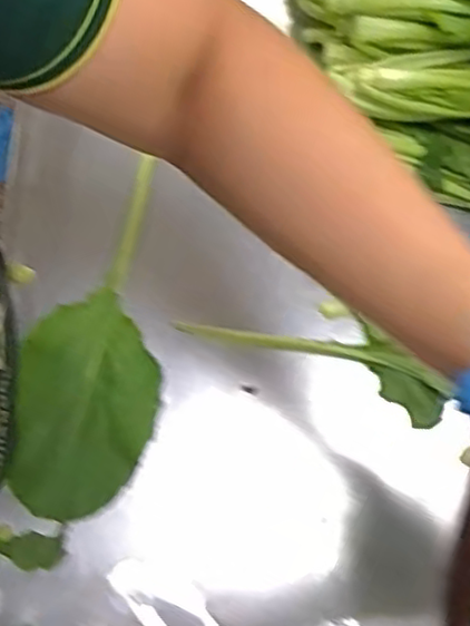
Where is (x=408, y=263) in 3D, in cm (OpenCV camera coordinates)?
(7.0, -2.0, 29.0)

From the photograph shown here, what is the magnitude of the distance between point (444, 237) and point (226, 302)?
357mm

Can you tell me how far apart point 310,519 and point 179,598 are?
123mm

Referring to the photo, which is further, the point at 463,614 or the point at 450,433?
the point at 450,433

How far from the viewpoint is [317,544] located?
0.574m

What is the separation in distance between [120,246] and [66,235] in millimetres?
52

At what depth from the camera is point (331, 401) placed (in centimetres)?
62.1

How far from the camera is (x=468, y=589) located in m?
0.542

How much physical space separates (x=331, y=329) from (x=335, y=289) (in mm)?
288

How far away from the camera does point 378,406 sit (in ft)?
2.018

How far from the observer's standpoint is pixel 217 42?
31.9 cm

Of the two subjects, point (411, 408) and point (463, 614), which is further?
point (411, 408)

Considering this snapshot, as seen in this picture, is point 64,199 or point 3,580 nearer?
point 3,580

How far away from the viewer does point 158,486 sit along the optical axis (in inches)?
23.40

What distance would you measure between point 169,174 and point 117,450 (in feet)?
0.796

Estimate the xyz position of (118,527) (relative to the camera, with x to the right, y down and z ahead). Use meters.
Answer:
(-0.096, 0.176, 0.582)

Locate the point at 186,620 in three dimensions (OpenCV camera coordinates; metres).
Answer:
(-0.039, 0.245, 0.557)

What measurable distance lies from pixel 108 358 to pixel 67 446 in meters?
0.081

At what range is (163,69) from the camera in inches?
12.76

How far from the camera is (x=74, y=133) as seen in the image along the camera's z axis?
0.645 meters

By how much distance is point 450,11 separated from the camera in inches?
22.14
